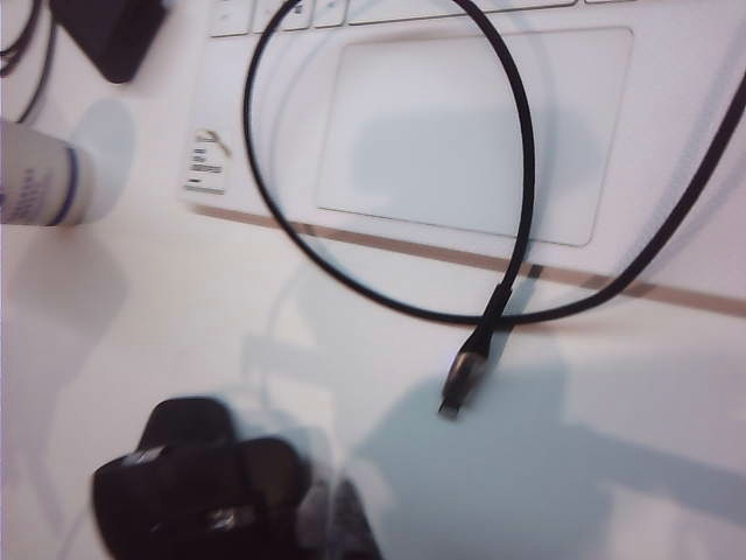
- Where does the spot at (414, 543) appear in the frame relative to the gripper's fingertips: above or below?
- Below
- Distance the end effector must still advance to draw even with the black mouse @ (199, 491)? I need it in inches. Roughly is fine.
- 3 inches
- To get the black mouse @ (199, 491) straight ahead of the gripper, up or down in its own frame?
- Down
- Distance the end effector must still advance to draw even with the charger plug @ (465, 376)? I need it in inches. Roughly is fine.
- 3 inches
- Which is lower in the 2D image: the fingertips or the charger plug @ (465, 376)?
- The fingertips
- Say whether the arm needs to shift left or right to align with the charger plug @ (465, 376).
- Right
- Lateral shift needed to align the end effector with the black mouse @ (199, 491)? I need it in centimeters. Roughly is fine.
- Left: 6 centimeters
